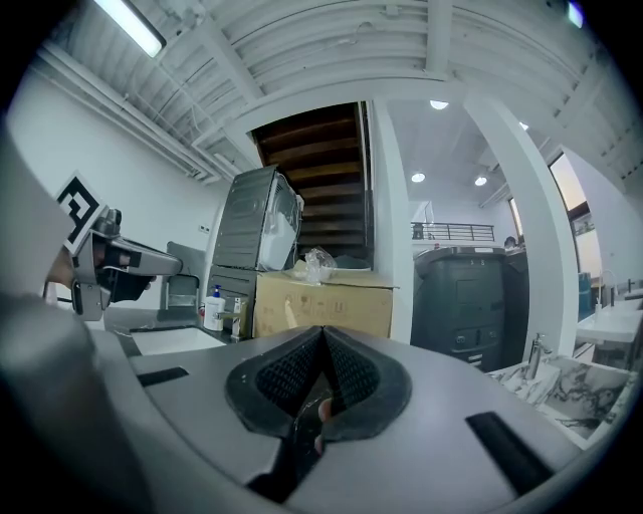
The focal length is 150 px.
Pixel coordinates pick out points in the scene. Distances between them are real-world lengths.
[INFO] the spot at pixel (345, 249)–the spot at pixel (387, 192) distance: 179.8 cm
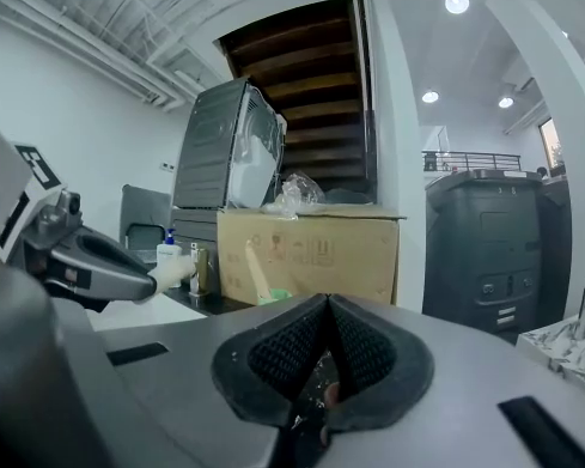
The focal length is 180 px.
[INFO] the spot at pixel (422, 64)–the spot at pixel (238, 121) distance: 354.0 cm
